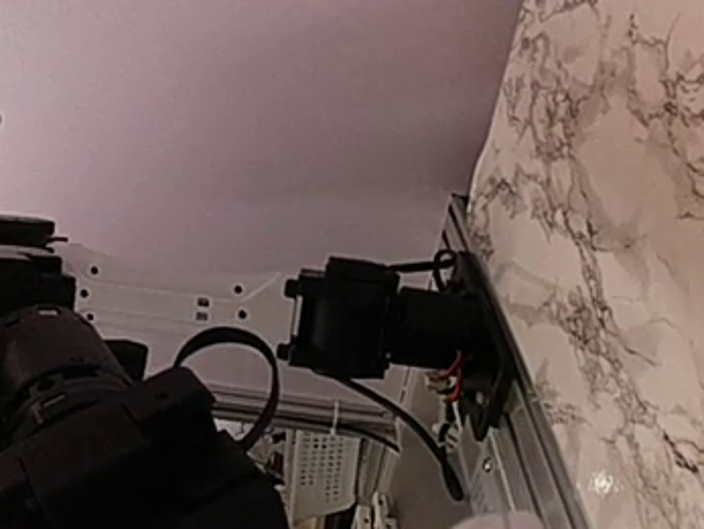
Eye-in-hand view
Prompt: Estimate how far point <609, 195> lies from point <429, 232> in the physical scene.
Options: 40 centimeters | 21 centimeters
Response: 40 centimeters

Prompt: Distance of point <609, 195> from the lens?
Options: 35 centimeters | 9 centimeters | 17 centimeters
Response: 35 centimeters

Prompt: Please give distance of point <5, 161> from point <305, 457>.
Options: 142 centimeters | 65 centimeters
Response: 65 centimeters

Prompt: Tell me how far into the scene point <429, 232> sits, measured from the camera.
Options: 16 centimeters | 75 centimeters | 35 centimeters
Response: 75 centimeters

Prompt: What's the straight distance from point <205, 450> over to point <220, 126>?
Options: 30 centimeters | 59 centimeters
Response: 59 centimeters

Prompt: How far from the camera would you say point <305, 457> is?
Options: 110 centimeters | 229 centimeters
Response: 110 centimeters

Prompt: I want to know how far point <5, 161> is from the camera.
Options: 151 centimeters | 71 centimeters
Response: 71 centimeters

